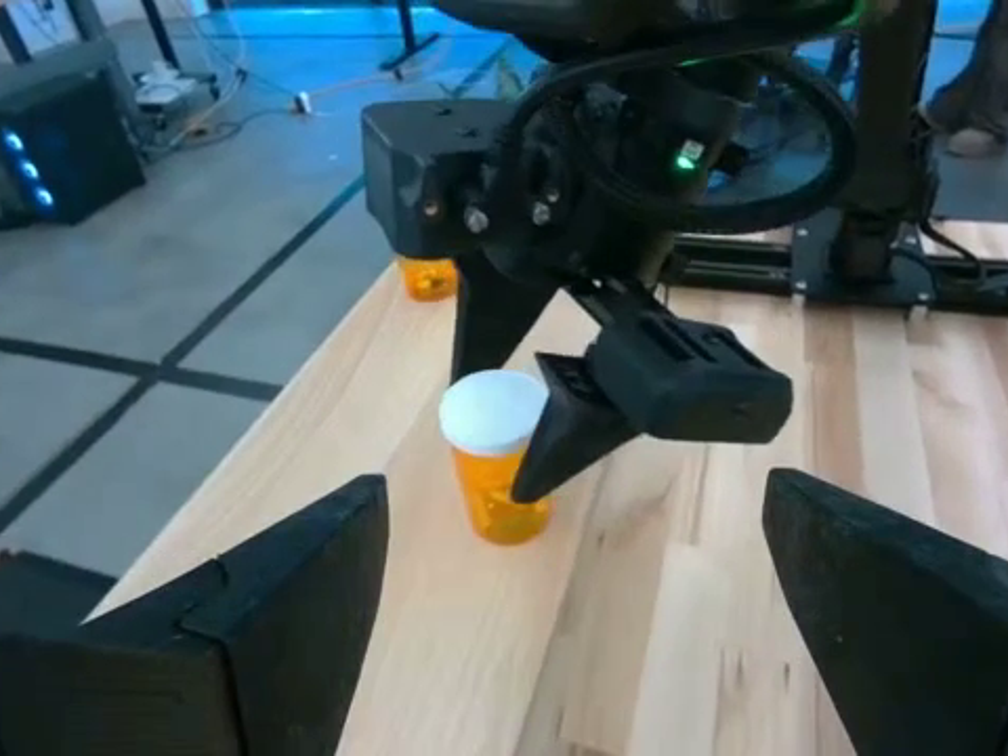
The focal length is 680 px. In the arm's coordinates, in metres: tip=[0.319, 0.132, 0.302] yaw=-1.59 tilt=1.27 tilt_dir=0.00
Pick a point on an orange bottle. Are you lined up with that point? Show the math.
Orange bottle: pixel (496, 460)
Spot straight below the gripper: below the image
Error right in the image ~ -0.024 m
Error up in the image ~ 0.119 m
Image right, in the arm's axes = (cos(yaw), sin(yaw)) = (cos(-1.59), sin(-1.59)) = (-0.019, -1.000)
Image up, in the arm's axes = (-sin(yaw), cos(yaw)) = (1.000, -0.019)
Move = error right * image right + error up * image up = -0.024 * (-0.019, -1.000) + 0.119 * (1.000, -0.019) = (0.119, 0.022) m
Goal = tip + move = (0.319, 0.132) + (0.119, 0.022) = (0.438, 0.154) m
Length of the move = sqrt(0.119**2 + 0.022**2) = 0.121 m
Lined up (within 0.02 m)? 0.121 >= 0.02, so no
